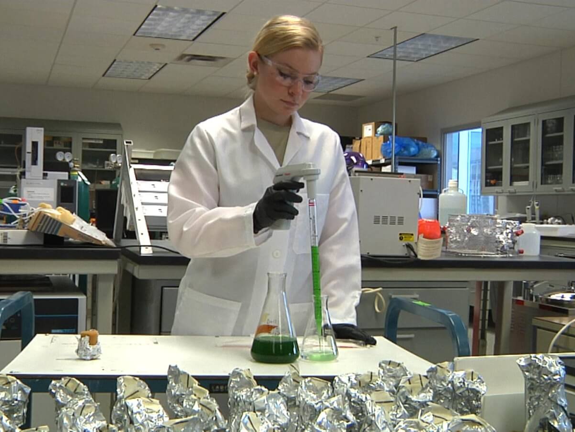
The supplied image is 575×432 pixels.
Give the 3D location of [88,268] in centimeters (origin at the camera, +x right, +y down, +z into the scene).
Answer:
(-67, 18, 213)

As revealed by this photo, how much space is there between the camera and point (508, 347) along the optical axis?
8.54 ft

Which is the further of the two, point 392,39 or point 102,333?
point 392,39

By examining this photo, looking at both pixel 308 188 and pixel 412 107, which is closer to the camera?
pixel 308 188

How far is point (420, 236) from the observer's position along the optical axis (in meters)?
2.54

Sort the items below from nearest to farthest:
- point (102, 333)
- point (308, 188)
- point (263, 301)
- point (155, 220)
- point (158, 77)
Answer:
point (308, 188) → point (263, 301) → point (102, 333) → point (155, 220) → point (158, 77)

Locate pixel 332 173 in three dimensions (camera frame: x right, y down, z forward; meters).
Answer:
(0.11, -0.11, 1.58)

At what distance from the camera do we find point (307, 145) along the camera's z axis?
1.57 metres

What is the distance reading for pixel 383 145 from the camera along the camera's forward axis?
22.2 feet

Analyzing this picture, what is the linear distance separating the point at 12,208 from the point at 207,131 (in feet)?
4.03

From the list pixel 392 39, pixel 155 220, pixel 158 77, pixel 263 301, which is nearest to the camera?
pixel 263 301

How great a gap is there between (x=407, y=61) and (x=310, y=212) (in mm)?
5238

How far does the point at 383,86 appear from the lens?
24.4ft

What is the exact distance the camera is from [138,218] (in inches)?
101

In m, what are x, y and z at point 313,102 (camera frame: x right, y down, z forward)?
(0.34, -1.53, 8.67)

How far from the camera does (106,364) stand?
106 centimetres

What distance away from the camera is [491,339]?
4617 millimetres

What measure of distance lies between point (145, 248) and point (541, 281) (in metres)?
1.61

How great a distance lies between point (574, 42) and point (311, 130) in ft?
15.4

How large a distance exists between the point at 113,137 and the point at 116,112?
44 centimetres

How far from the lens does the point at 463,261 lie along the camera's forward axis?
2.51 meters

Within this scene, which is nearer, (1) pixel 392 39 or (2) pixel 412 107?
(1) pixel 392 39

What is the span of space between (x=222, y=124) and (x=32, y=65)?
19.0 feet
